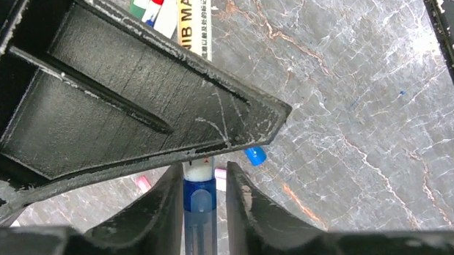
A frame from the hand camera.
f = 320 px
How much space is there between your fingertips and the translucent blue pen cap at <200, 223>?
Options: 3 centimetres | 6 centimetres
3 centimetres
How far are the fingers' ends from the white-barrelled pen at <197, 169>?
Options: 5 centimetres | 3 centimetres
3 centimetres
